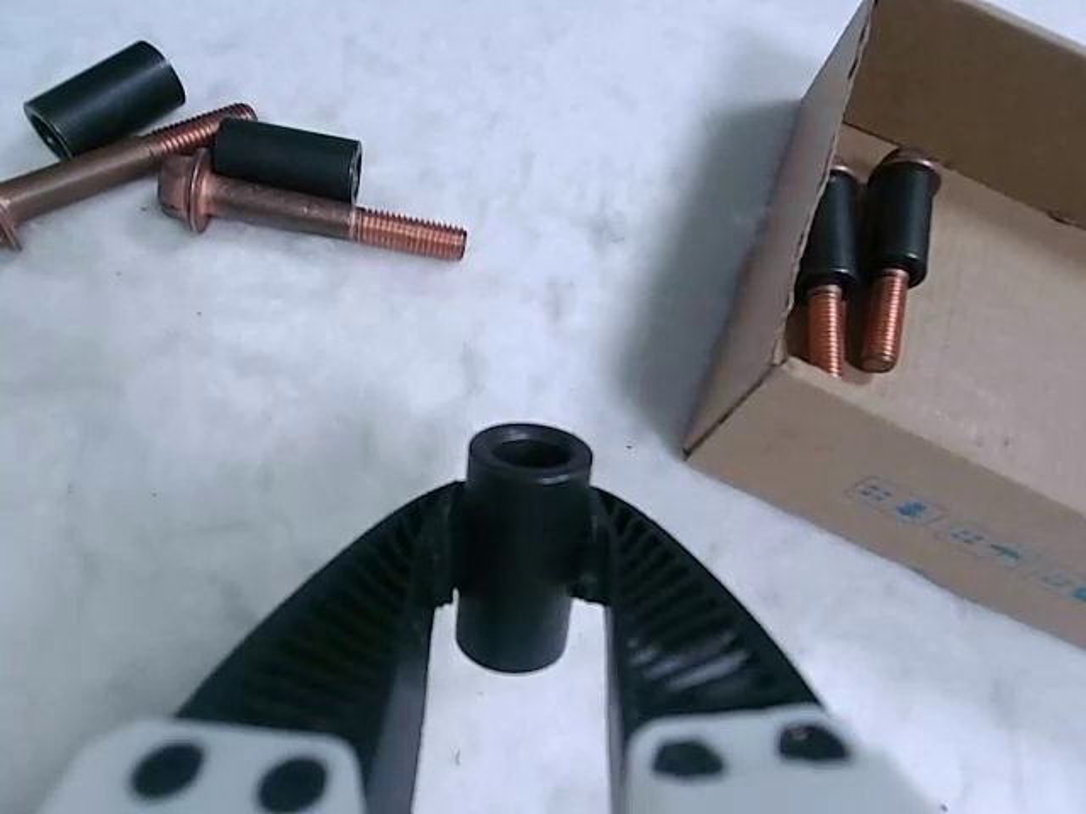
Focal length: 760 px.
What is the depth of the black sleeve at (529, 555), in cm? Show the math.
Real size ~ 4.1 cm
Opposite edges: (529, 424), (529, 672)
Size in the image = 672 - 424 = 248 px
Distance from the camera = focal length * real size / size in the image = 760 * 4.1 / 248 = 12.6 cm
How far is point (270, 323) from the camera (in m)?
0.188
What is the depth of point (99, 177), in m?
0.183
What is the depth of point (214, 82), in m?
0.221
